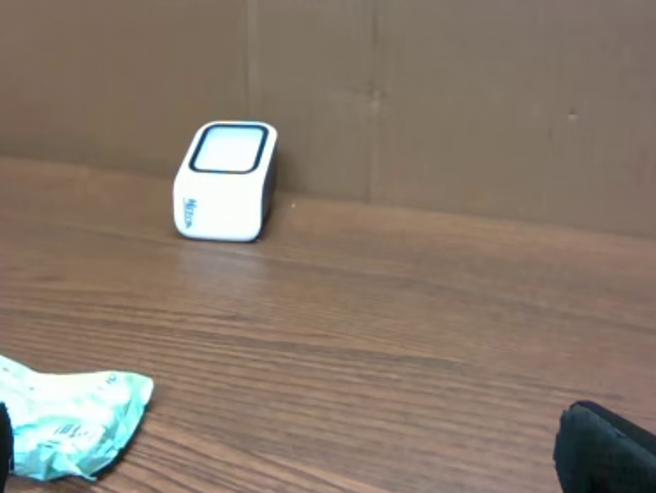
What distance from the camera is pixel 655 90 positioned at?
526 mm

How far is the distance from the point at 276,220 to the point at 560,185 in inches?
11.44

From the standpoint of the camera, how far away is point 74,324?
1.430 feet

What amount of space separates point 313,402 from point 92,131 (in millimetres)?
554

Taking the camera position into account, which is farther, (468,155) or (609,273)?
(468,155)

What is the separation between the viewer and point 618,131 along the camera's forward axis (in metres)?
0.550

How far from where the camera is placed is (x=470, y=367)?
40.3cm

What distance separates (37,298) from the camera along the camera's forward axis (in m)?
0.468

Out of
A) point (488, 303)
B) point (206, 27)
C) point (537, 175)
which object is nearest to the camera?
point (488, 303)

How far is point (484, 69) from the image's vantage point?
0.560 metres

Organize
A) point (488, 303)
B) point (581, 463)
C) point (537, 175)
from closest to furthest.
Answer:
point (581, 463)
point (488, 303)
point (537, 175)

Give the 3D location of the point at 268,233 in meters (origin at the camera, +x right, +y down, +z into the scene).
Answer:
(-0.062, -0.014, 0.583)

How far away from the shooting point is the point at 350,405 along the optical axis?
0.366 metres

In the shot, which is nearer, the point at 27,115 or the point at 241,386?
the point at 241,386

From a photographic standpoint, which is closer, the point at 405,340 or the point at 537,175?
the point at 405,340

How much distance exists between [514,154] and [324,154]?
0.668ft

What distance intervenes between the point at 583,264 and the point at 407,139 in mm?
212

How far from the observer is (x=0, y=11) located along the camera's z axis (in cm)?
71.6

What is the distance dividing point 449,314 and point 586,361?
10.0 centimetres

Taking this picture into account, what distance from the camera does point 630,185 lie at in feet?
1.865

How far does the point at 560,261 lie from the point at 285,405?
30.9 centimetres

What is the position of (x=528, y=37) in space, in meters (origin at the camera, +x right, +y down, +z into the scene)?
(0.187, -0.195, 0.537)

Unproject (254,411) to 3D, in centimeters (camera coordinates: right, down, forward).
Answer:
(-4.7, 10.3, 36.1)
